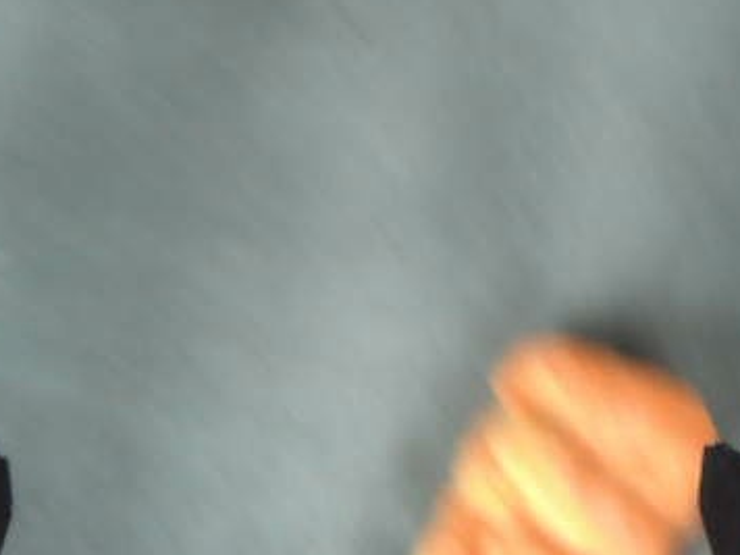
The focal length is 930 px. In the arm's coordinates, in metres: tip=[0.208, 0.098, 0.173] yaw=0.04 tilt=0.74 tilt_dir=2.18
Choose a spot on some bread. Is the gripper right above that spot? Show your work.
Bread: pixel (556, 537)
Spot straight below the gripper: (571, 482)
Gap right in the picture ≈ -0.005 m
Gap up in the picture ≈ -0.013 m
Picture right, in the arm's axes = (cos(yaw), sin(yaw)) = (cos(0.04), sin(0.04)) = (0.999, 0.040)
Picture up, in the arm's axes = (-sin(yaw), cos(yaw)) = (-0.040, 0.999)
Move = gap right * picture right + gap up * picture up = -0.005 * (0.999, 0.040) + (-0.013) * (-0.040, 0.999) = (-0.004, -0.013) m
Target = tip + move = (0.208, 0.098) + (-0.004, -0.013) = (0.204, 0.085) m
Distance to move = sqrt((-0.004)^2 + (-0.013)^2) = 0.014 m
Lined up (within 0.02 m)? 0.014 < 0.02, so yes
